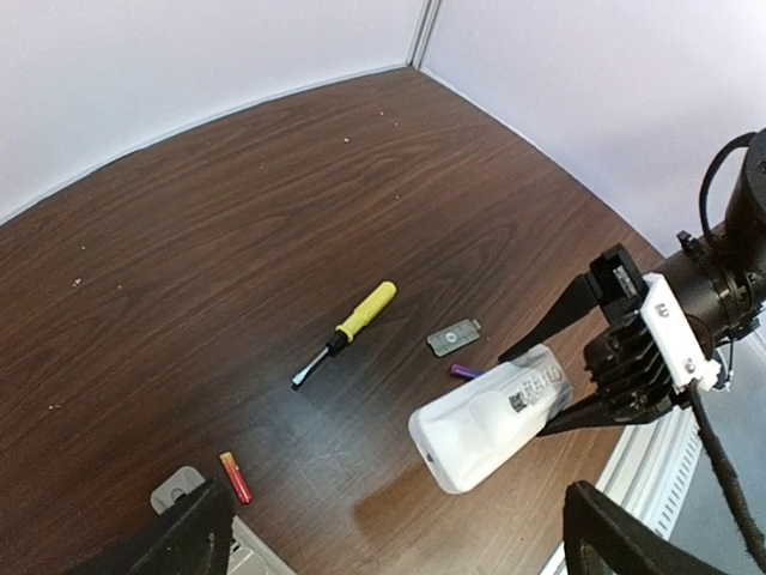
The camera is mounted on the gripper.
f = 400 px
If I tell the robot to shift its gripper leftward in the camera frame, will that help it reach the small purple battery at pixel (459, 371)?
No
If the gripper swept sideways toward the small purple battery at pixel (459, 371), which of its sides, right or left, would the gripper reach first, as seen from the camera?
Left
